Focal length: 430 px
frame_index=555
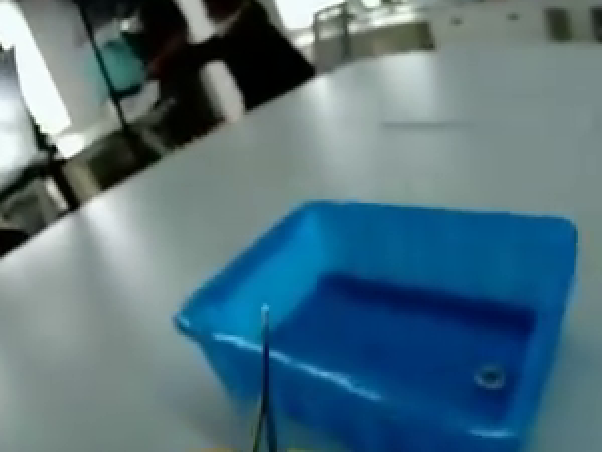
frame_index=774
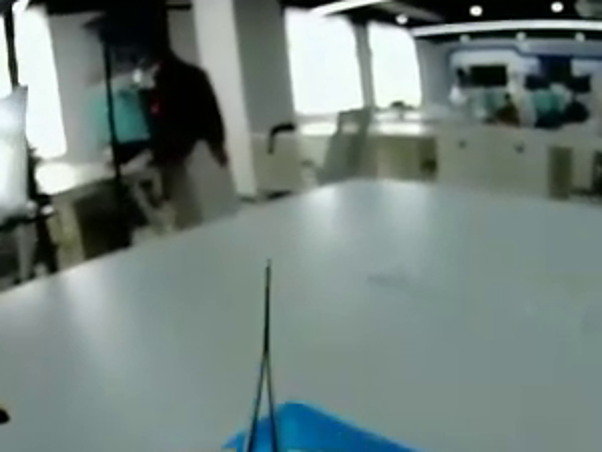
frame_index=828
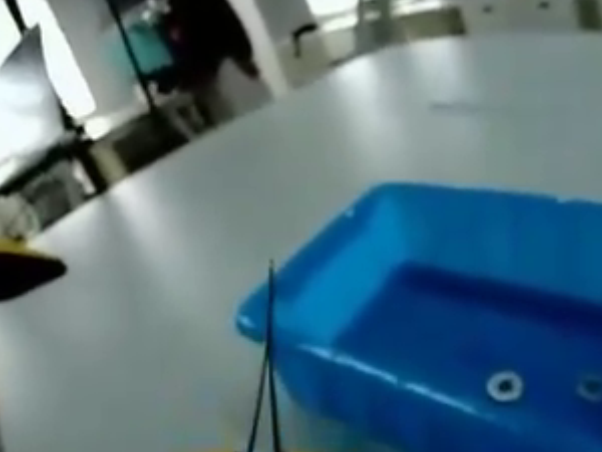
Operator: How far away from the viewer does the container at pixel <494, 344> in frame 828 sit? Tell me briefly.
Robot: Its depth is about 0.18 m.
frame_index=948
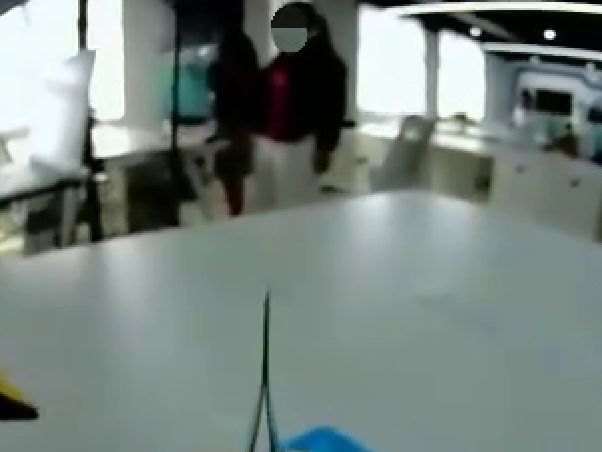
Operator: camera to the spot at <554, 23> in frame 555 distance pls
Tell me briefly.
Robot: I'd say 2.03 m.
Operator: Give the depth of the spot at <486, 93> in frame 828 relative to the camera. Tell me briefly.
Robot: Roughly 0.51 m from the viewpoint.
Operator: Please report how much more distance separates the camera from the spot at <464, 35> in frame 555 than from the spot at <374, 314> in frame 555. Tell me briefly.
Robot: It's 2.00 m deeper.
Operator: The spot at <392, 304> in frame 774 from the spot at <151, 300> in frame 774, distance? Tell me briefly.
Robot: I'd say 0.31 m.
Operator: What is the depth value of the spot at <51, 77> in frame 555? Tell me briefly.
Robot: Depth: 3.33 m.
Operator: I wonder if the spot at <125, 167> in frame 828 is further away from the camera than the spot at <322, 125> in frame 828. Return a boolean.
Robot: true
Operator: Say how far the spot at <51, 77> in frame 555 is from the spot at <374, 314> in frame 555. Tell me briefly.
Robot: Looks like 4.16 m.
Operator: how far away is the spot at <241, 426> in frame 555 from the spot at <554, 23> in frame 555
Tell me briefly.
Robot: Around 2.76 m.
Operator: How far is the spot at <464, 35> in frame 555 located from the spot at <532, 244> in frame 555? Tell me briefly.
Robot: approx 2.52 m
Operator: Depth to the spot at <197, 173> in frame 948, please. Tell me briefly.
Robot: 2.37 m or so.
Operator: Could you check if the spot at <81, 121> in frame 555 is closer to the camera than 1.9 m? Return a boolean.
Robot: false
